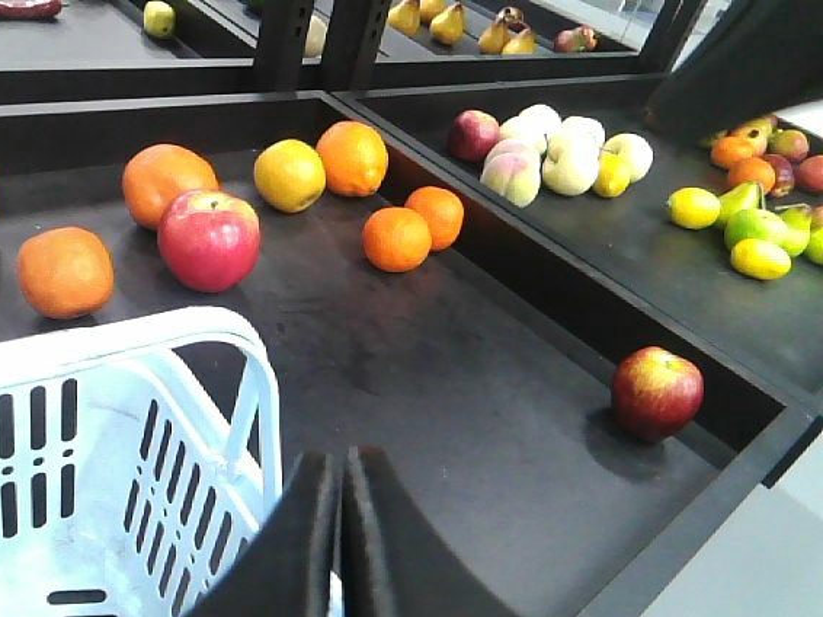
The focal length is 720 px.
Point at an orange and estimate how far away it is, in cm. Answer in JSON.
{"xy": [64, 272], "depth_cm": 57.2}
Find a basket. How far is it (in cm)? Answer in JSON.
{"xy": [74, 480], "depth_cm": 43.6}
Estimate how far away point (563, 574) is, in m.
0.536
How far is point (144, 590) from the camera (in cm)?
43.9
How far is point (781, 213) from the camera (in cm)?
115.9
